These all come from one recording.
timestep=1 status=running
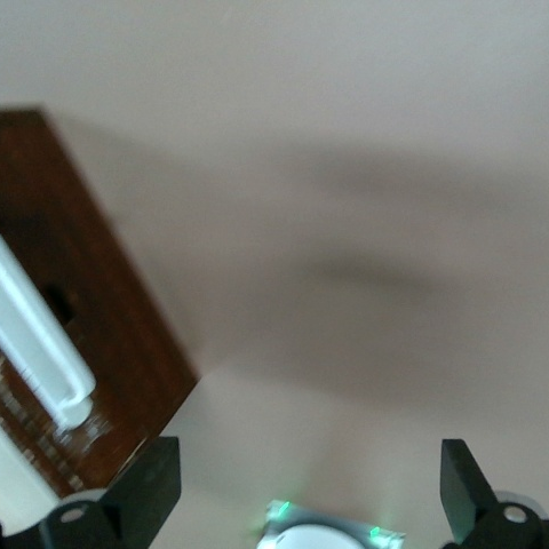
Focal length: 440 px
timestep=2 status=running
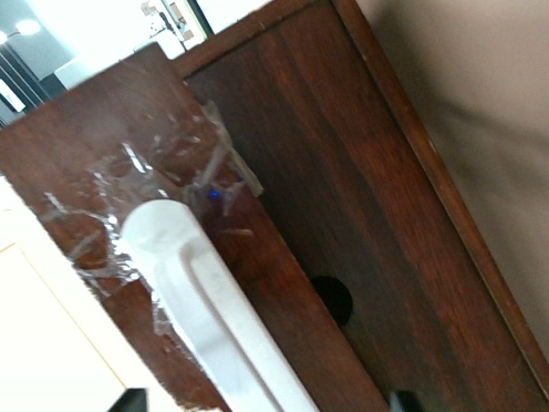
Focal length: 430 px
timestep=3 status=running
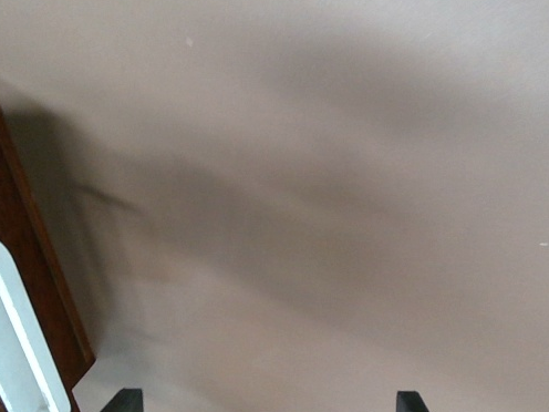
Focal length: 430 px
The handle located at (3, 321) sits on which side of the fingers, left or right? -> left
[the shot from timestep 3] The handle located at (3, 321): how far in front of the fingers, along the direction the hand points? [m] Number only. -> 0.165
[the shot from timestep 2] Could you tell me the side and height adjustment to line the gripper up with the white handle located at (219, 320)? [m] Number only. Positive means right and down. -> -0.023, -0.010
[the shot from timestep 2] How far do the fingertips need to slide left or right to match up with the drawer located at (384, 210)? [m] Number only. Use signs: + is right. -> +0.069
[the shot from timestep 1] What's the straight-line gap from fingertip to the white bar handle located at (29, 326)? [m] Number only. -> 0.351
